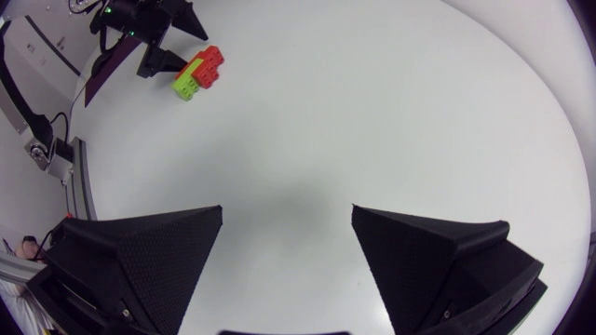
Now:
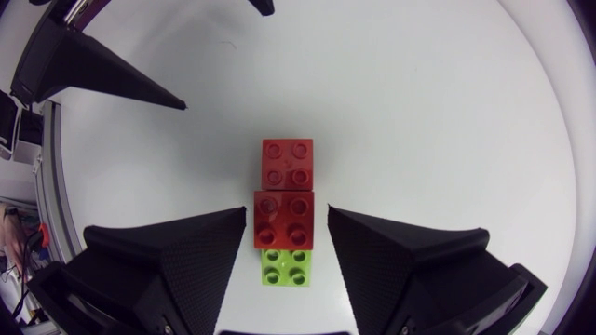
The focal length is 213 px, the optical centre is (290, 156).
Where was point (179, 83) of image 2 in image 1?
[168, 97]
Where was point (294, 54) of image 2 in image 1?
[224, 65]
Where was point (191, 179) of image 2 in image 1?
[176, 136]
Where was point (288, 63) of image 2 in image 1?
[221, 70]
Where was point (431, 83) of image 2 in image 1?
[304, 46]
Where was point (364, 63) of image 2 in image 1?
[260, 54]
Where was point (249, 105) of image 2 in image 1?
[203, 93]
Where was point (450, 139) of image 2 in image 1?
[323, 67]
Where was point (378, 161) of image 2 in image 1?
[271, 92]
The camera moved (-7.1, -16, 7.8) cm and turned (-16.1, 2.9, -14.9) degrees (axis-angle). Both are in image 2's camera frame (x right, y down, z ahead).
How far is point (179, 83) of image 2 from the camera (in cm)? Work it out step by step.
Same point in image 1: (168, 97)
Lens distortion: too large to triangulate
Estimated depth ≈ 17.3 cm
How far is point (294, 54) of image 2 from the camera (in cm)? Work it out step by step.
Same point in image 1: (224, 65)
Lens distortion: too large to triangulate
Estimated depth ≈ 16.8 cm
